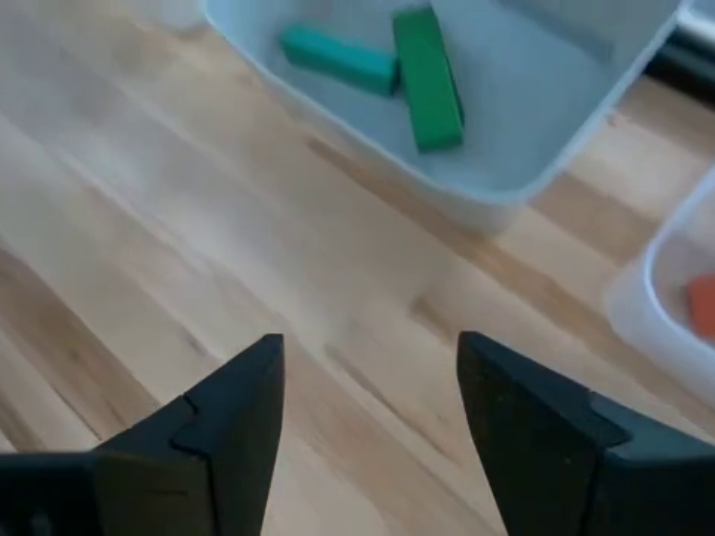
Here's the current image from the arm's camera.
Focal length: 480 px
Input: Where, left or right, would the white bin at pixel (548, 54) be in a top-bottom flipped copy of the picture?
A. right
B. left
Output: A
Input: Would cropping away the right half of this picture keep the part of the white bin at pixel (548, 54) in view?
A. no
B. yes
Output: A
